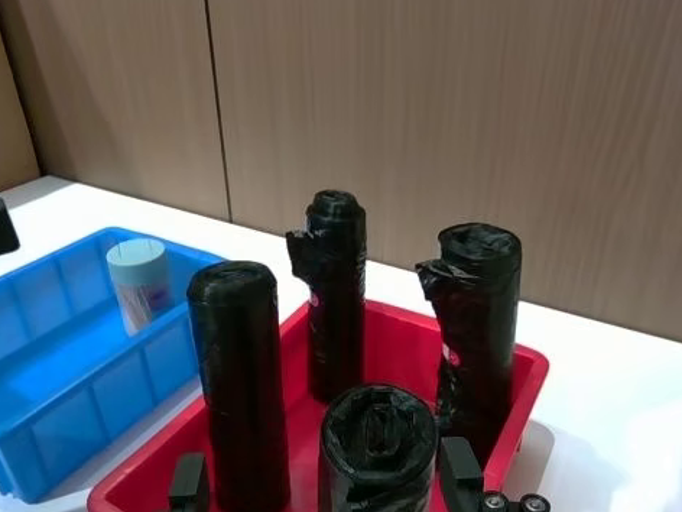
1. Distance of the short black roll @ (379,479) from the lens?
It's about 17.5 cm away.
